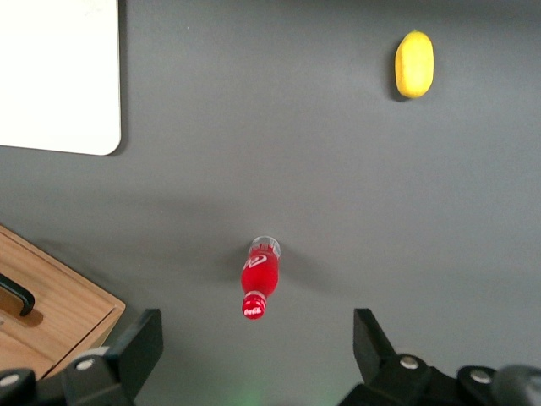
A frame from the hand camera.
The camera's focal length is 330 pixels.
What's the camera depth reading for the point at (8, 146), in cm? Roughly is fine. Answer in a sentence.
Measured from the camera, the point at (8, 146) is 54 cm away.
Estimate how far the point at (8, 146) lies from the point at (302, 91) in the physical scene. Give it in cm. Roughly is fine. Answer in a sentence.
The distance from the point at (302, 91) to the point at (8, 146) is 49 cm.
Guess how far the point at (178, 156) is from the lens. Give it in cm. Roughly is fine. Answer in a sentence.
The picture puts the point at (178, 156) at a depth of 53 cm.
From this vantage point, how far off is the point at (529, 286), in cm? Roughly is fine. Answer in a sentence.
The range from the camera to the point at (529, 286) is 56 cm.
What's the straight distance from the point at (23, 105) over to the point at (275, 87), in cm? Roughly is fine. Answer in a sentence.
A string stretched from the point at (23, 105) to the point at (275, 87) would measure 40 cm.
How much distance separates the camera from the point at (275, 87), in cm? Roughly is fine. Answer in a sentence.
Seen from the camera, the point at (275, 87) lies at a depth of 50 cm.
